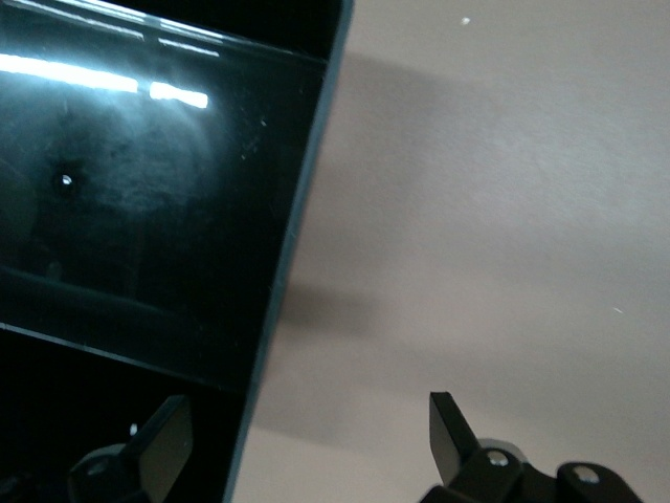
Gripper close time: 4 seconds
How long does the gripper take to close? 4 seconds
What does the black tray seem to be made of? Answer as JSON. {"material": "plastic"}
Tell me the distance from the viewpoint to the glossy tray floor seen at (127, 209). ~24.6 centimeters
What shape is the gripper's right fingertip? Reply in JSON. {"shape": "tapered wedge"}
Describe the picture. A glossy black tray sits on a plain beige-grey surface, with two black gripper fingers visible at the bottom edge.
